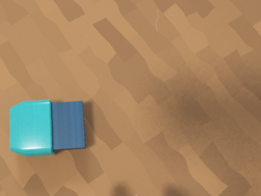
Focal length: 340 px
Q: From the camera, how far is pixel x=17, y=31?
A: It's roughly 17.2 centimeters from the lens.
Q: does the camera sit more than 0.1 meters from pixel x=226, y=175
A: Yes.
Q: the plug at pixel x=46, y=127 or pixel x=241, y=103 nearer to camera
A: Going with the plug at pixel x=46, y=127.
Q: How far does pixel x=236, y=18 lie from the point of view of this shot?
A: It's about 18.8 centimeters away.
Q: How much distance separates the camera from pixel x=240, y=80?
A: Close to 17.9 centimeters.
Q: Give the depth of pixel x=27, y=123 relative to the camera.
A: Somewhere near 14.6 centimeters.
